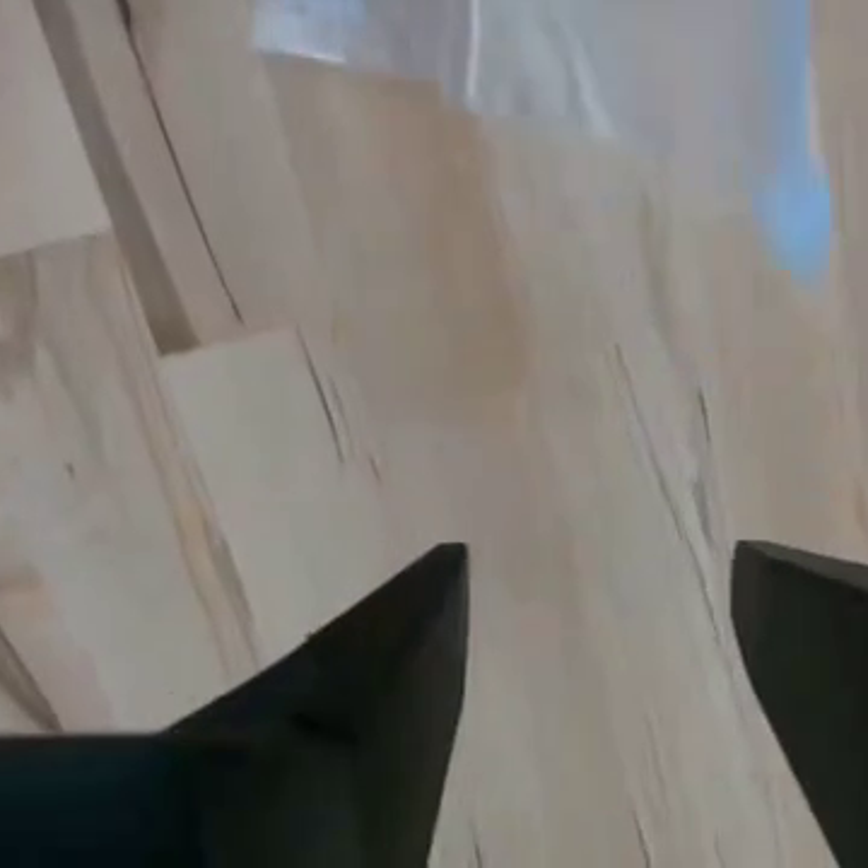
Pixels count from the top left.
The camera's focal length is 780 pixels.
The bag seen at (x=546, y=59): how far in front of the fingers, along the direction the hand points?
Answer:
0.111 meters
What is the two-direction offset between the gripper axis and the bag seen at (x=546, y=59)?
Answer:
0.006 meters to the left, then 0.076 meters up
